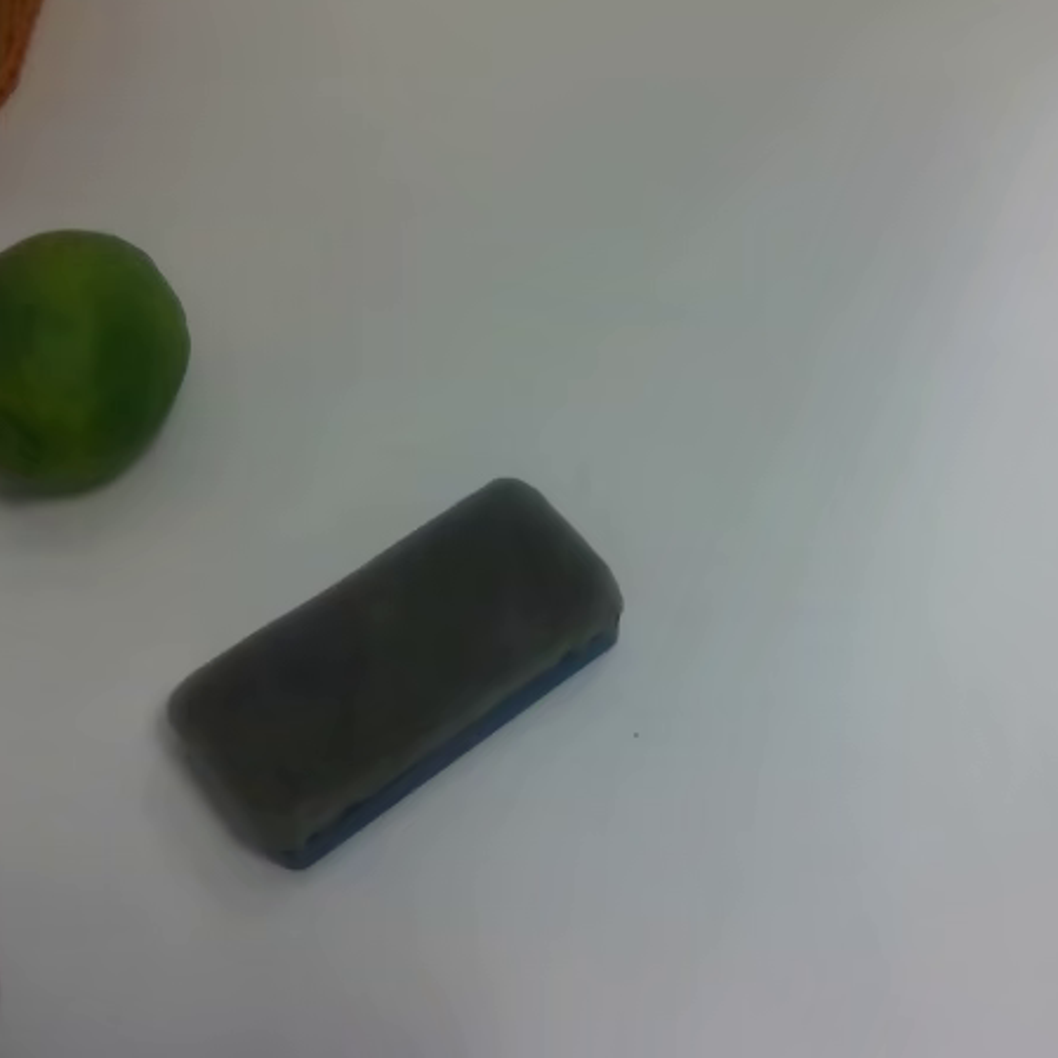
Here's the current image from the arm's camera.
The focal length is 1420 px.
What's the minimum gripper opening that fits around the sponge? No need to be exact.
5 cm
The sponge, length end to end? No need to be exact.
9 cm
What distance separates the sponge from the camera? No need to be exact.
29 cm
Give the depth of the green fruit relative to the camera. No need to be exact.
30 cm
